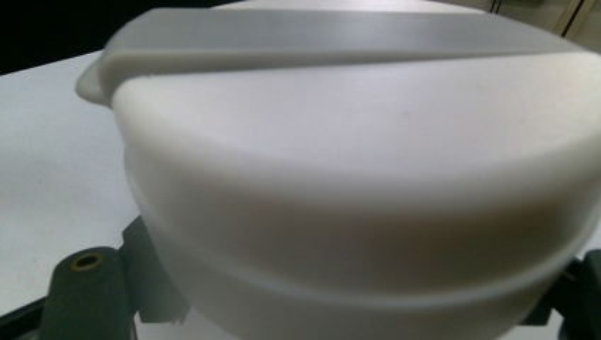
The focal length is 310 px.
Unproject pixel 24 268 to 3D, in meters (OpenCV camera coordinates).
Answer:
(-0.132, 0.048, 0.147)

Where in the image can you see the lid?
[355,162]

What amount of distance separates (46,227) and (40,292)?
0.139ft

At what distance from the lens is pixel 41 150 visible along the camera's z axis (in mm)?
219

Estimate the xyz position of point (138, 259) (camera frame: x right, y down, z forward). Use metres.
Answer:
(-0.039, 0.022, 0.073)

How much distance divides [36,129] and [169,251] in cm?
25.0

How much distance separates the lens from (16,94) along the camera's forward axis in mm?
285

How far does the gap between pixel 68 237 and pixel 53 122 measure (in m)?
0.139

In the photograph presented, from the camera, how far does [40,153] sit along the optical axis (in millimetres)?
216

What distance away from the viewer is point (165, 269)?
0.073 metres

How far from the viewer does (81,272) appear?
63mm

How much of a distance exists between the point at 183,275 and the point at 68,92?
0.307m

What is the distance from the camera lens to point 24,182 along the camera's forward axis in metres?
0.194

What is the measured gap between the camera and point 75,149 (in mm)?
221

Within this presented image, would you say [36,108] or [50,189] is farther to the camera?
[36,108]

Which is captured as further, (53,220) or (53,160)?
(53,160)

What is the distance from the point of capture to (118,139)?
0.762ft

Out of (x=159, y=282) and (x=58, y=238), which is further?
(x=58, y=238)
